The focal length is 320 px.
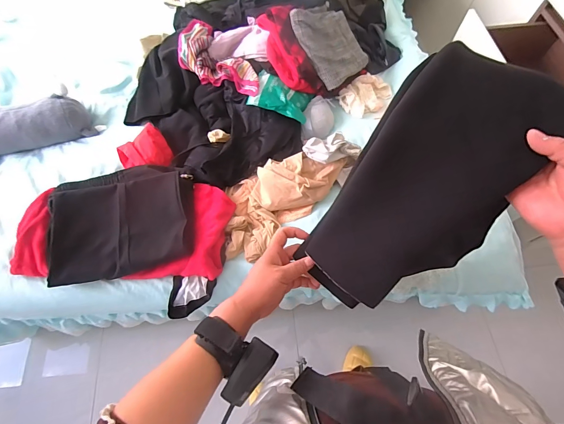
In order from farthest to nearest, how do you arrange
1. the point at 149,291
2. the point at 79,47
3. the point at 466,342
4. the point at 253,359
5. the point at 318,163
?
1. the point at 466,342
2. the point at 79,47
3. the point at 318,163
4. the point at 149,291
5. the point at 253,359

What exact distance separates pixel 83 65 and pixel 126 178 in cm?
58.5

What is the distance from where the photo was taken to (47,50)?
1.123 metres

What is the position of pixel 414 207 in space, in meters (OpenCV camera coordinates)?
(0.139, -0.006, 0.334)

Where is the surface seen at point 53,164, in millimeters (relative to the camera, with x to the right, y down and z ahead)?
(-681, -143, 920)

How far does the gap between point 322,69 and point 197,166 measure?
1.594 feet

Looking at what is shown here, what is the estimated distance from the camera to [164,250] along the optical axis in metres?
0.761

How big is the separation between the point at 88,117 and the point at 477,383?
113.7 centimetres

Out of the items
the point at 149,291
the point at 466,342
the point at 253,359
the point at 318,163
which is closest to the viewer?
the point at 253,359

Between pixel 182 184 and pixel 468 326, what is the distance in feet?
4.343

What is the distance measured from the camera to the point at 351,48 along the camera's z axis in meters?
1.043

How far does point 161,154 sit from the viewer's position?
2.920 ft

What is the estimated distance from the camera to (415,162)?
0.325 m

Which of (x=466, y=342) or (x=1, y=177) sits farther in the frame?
(x=466, y=342)

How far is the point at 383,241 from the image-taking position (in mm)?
343

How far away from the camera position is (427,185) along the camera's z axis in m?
0.329

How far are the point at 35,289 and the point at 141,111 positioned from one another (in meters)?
0.571

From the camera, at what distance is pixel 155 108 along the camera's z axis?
967mm

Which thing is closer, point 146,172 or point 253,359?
point 253,359

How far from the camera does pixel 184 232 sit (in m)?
0.779

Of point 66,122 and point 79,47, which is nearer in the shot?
point 66,122

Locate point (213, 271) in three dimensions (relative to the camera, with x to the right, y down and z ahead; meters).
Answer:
(-0.168, 0.145, 0.772)

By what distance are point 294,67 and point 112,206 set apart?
2.192 ft
